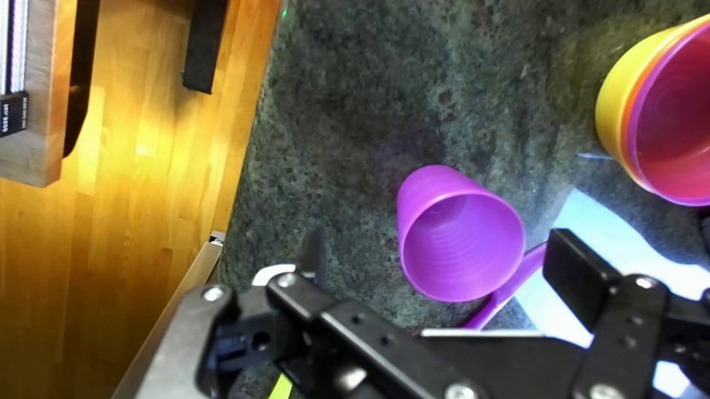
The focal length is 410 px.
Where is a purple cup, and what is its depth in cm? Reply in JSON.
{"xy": [461, 238], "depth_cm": 30.8}
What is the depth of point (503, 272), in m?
0.26
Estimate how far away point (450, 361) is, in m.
0.08
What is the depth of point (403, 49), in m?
0.28
